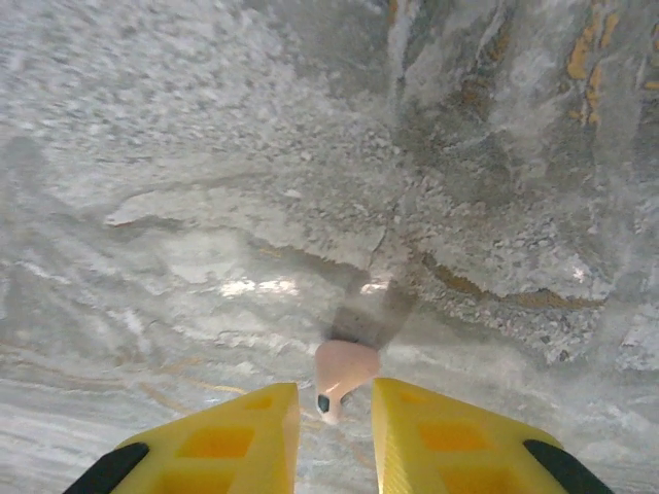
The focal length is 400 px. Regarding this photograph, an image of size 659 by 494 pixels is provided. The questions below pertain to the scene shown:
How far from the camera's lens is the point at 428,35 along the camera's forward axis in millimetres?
70

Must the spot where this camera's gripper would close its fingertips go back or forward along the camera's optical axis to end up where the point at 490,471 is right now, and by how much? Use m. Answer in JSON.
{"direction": "back", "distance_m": 0.035}

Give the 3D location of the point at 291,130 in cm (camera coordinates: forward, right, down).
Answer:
(8.3, -0.8, -2.4)

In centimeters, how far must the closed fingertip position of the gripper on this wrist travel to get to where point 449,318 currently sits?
3.3

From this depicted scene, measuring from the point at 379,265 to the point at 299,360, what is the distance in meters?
0.040

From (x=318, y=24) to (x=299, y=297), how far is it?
6.2 cm

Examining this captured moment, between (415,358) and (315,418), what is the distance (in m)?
0.040

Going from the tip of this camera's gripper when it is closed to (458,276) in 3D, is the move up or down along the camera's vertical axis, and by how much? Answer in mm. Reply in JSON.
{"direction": "up", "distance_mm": 29}

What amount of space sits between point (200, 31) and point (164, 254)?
5.5cm

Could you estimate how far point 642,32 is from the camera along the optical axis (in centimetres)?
6.5

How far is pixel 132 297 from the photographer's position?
11.5 cm

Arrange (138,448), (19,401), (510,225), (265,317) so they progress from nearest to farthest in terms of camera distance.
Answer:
(138,448) < (510,225) < (265,317) < (19,401)

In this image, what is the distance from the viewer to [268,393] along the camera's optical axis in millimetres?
83

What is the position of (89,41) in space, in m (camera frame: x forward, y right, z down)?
(0.082, -0.050, -0.043)

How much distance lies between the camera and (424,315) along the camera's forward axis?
0.323 feet

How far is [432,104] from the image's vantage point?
0.248ft

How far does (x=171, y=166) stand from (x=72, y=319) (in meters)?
0.068

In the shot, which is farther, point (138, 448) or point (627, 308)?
point (627, 308)

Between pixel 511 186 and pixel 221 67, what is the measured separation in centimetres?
6.2

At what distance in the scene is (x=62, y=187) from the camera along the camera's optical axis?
0.101m

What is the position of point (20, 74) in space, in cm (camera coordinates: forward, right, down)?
(8.9, -6.9, -3.9)

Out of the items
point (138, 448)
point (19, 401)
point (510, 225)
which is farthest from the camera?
point (19, 401)

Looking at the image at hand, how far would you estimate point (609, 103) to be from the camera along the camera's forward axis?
70 mm

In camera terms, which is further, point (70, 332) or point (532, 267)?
point (70, 332)

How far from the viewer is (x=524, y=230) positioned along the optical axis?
0.084 metres

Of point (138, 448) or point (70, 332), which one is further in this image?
point (70, 332)

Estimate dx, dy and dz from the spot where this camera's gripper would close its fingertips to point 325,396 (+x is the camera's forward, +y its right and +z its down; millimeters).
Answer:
(8, -2, 2)
